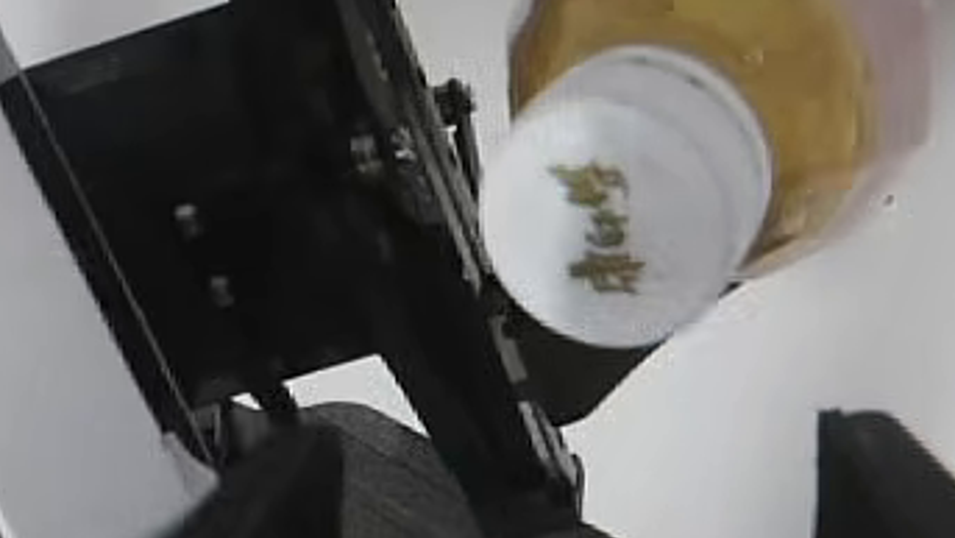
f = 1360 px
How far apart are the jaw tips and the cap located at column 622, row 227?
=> 5.3 cm
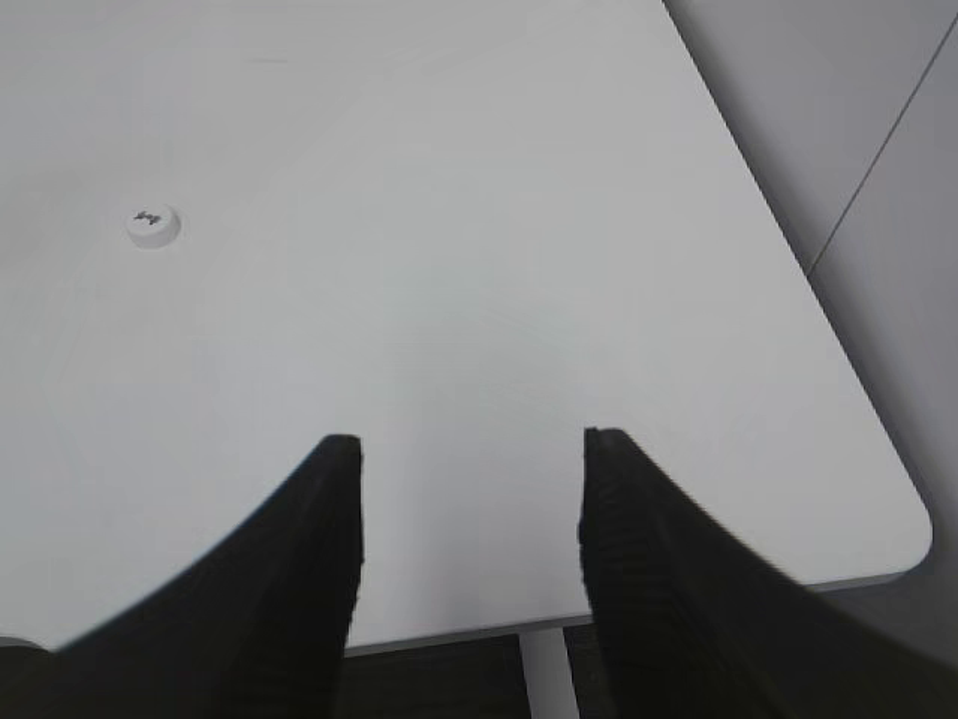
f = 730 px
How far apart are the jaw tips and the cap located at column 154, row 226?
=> 38.7 cm
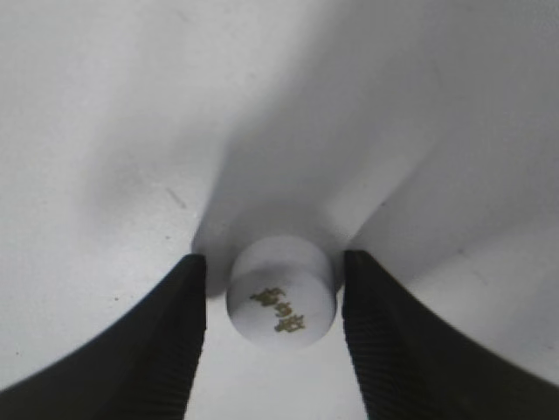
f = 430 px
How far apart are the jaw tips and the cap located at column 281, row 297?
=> 1.9 cm
